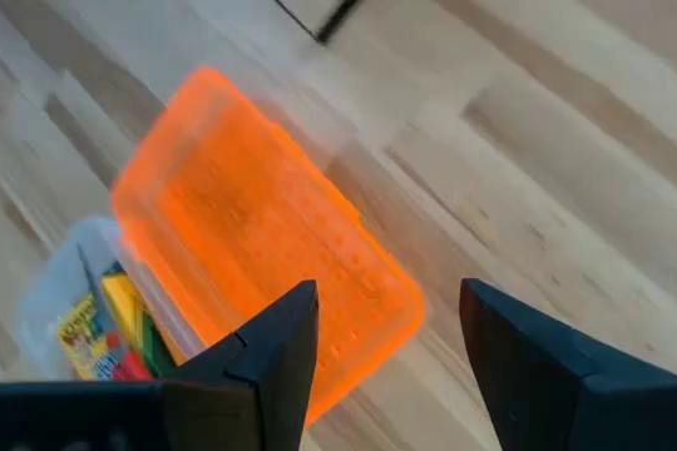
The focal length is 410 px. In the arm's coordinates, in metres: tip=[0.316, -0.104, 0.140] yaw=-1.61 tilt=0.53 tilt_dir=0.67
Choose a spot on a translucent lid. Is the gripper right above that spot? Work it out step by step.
Translucent lid: at (241, 224)
Going straight down, the gripper lands at: (461, 267)
Gap right in the image ≈ -0.149 m
Gap up in the image ≈ 0.026 m
Image right, in the arm's axes = (cos(yaw), sin(yaw)) = (cos(-1.61), sin(-1.61)) = (-0.039, -0.999)
Image up, in the arm's axes = (-sin(yaw), cos(yaw)) = (0.999, -0.039)
Move = gap right * image right + gap up * image up = -0.149 * (-0.039, -0.999) + 0.026 * (0.999, -0.039) = (0.032, 0.148) m
Goal = tip + move = (0.316, -0.104) + (0.032, 0.148) = (0.348, 0.044) m
Length of the move = sqrt(0.032^2 + 0.148^2) = 0.151 m
Lined up (within 0.02 m)? 0.151 >= 0.02, so no
